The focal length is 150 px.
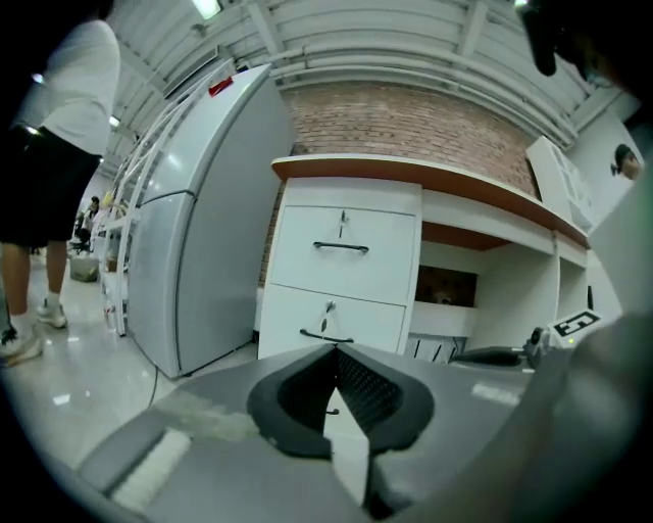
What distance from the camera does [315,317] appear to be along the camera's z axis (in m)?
0.306

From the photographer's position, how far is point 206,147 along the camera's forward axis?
0.363m

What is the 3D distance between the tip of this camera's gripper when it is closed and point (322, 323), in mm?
183

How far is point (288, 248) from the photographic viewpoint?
0.332 m

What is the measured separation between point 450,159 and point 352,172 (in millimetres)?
1038

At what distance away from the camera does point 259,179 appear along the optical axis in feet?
2.233

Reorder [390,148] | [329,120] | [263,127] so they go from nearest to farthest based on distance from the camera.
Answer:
[263,127], [390,148], [329,120]

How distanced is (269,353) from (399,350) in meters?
0.282

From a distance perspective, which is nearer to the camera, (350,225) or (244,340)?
(350,225)

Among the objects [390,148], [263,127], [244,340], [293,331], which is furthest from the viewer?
[390,148]

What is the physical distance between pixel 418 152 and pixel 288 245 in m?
1.089

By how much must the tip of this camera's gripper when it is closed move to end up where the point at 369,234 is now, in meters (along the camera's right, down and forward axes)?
(0.072, -0.113, 0.191)

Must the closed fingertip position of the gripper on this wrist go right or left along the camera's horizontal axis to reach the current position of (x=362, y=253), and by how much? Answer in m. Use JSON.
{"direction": "right", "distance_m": 0.056}

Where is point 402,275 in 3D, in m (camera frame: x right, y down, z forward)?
(0.139, 0.022, 0.281)

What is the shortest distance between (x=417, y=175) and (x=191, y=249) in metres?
0.666

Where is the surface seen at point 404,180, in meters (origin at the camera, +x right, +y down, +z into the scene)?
(0.159, -0.179, 0.288)

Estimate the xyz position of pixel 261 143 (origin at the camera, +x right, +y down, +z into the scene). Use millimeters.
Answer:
(-340, -601, 617)

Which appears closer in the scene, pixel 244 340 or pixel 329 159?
pixel 329 159

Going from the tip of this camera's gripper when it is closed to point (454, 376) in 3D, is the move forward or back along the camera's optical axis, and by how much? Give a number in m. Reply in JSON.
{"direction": "back", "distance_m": 0.062}

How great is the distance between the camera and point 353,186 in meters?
0.316

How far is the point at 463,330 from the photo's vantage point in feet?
1.877

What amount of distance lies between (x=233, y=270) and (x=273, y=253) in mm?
422

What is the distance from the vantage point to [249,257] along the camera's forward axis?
2.376 feet

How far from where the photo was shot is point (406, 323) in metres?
0.269

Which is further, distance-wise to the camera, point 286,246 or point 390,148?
point 390,148

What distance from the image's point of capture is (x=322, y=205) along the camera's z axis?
12.84 inches

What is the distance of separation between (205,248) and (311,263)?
0.439 meters
